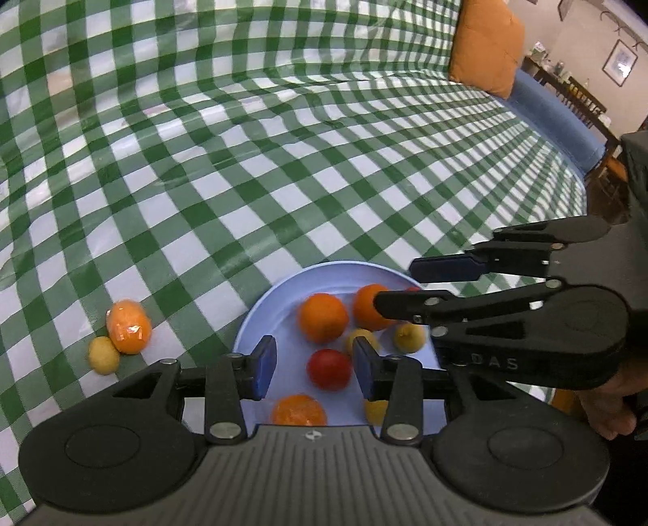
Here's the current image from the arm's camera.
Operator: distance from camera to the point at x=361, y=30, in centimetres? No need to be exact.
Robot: 47 cm
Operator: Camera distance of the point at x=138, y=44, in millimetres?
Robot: 256 mm
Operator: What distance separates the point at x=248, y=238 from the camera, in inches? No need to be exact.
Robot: 11 in
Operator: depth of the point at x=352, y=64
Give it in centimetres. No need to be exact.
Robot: 53 cm
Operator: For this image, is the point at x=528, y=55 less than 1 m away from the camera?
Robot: no
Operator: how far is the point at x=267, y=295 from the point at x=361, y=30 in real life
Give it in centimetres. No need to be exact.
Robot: 59 cm
